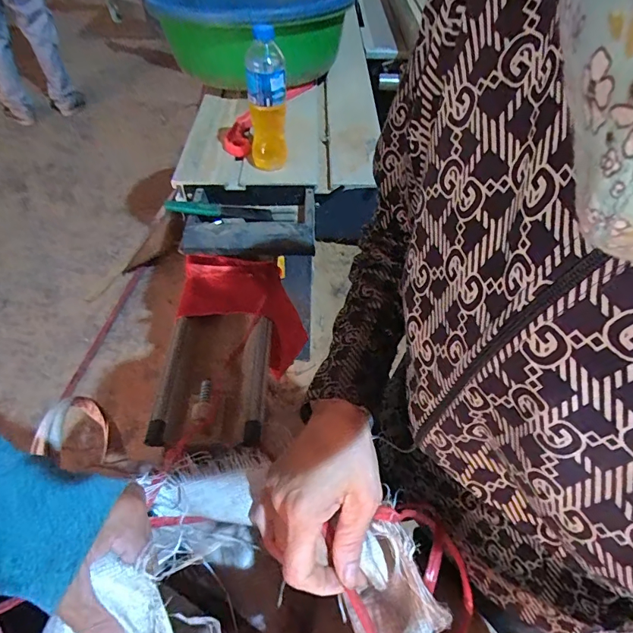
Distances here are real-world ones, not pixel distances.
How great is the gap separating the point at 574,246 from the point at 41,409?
1611 millimetres

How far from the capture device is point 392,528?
304 mm

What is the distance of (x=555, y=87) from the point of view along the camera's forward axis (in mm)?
173

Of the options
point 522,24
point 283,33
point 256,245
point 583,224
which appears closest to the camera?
point 583,224

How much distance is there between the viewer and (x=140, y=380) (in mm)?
1476

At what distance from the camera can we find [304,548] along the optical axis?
0.282 m

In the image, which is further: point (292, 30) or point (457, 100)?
point (292, 30)

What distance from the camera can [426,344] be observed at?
27.2cm

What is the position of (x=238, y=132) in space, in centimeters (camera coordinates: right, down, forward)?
(-15.6, -36.8, 84.8)

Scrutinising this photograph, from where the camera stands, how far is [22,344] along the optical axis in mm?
1529

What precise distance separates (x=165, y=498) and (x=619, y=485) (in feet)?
1.103

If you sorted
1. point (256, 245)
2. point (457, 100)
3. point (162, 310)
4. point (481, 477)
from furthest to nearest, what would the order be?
1. point (162, 310)
2. point (256, 245)
3. point (481, 477)
4. point (457, 100)

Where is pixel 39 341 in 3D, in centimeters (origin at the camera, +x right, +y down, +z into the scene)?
(-101.6, 9.1, 155.6)

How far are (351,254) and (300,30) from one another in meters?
1.089

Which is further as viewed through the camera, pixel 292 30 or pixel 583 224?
pixel 292 30

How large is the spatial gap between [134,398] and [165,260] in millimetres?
618

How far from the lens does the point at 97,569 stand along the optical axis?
0.262 meters

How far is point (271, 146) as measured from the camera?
75.5cm

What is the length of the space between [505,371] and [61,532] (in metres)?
0.267

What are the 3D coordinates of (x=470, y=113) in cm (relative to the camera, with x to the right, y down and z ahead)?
(7.9, -10.4, 21.7)

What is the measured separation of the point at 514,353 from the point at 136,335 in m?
1.590

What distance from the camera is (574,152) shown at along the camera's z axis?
167mm

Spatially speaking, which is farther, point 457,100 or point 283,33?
point 283,33
